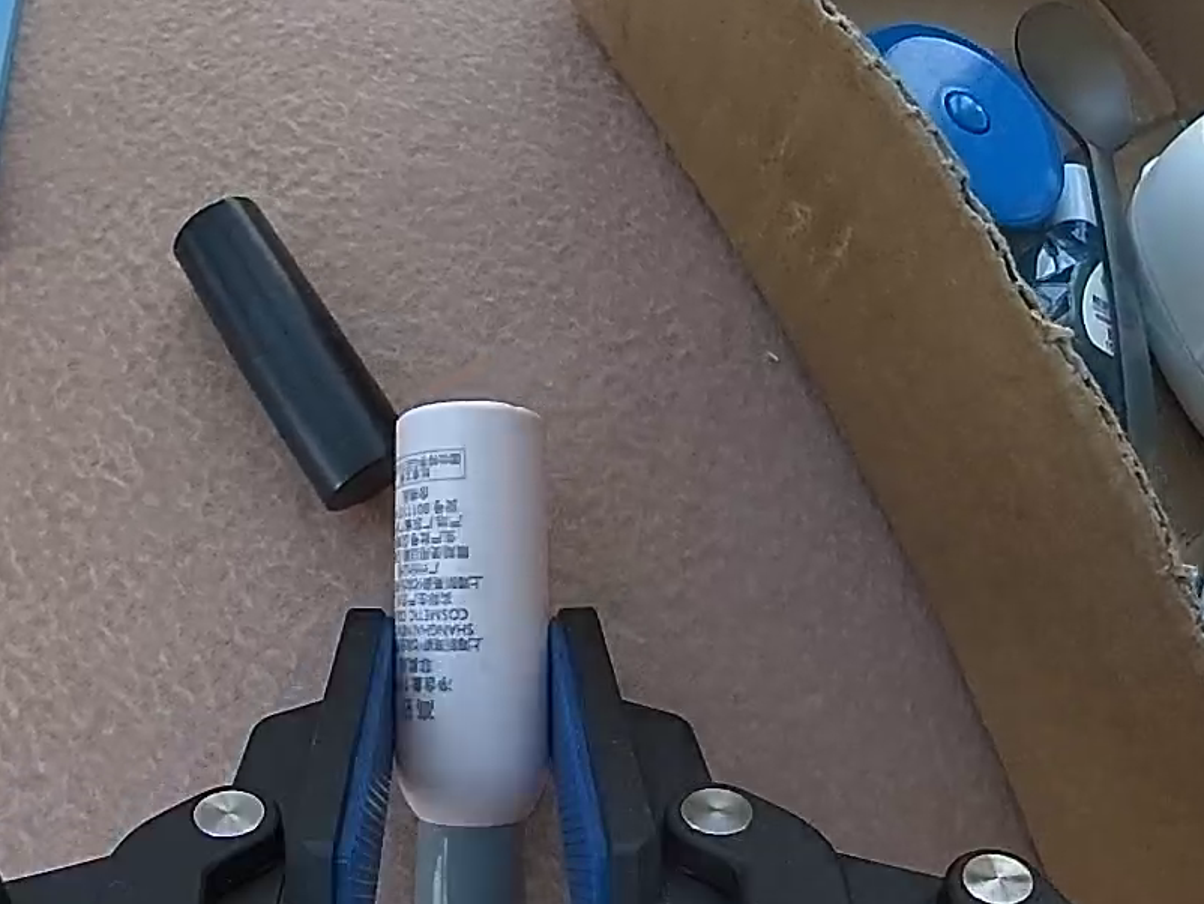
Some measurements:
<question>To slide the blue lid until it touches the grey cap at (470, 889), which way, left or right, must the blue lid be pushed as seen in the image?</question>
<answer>left</answer>
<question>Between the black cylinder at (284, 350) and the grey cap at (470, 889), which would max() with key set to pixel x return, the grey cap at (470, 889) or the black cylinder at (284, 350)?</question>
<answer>the grey cap</answer>
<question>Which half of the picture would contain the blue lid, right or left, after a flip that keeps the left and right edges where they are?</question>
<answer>right</answer>
